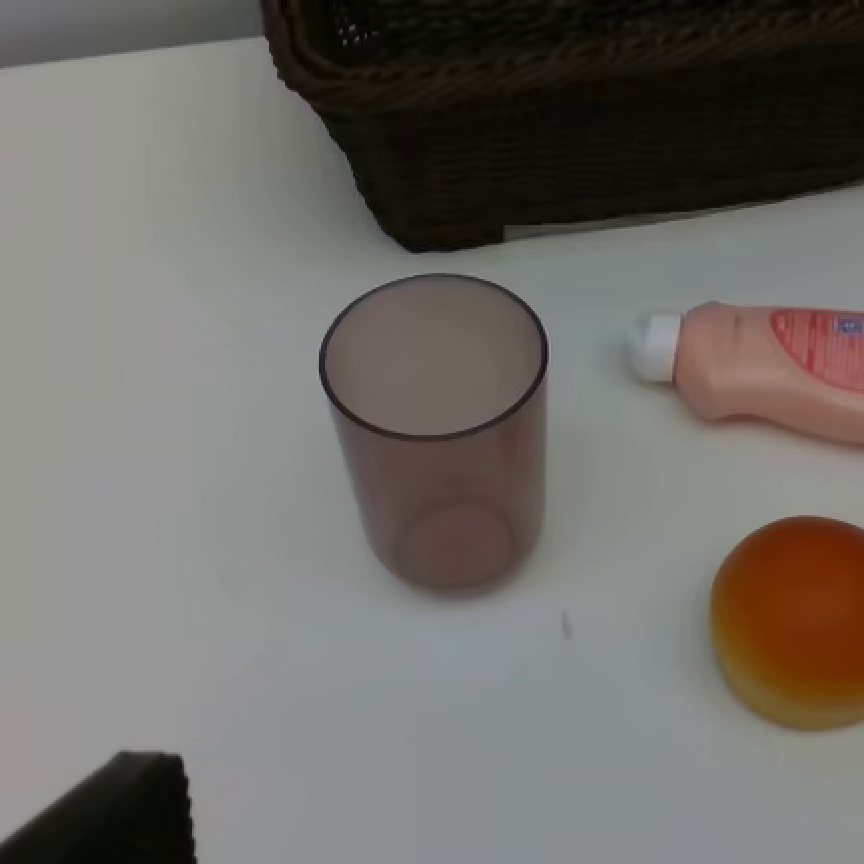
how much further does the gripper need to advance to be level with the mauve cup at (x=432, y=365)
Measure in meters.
About 0.272 m
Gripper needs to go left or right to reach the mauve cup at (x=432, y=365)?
Left
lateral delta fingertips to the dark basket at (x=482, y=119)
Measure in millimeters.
Left 28 mm
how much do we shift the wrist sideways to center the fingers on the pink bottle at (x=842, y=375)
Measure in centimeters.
Right 10.5 cm
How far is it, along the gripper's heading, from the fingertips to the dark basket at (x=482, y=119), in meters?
About 0.380 m
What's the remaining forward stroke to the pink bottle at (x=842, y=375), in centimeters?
About 32.5 cm
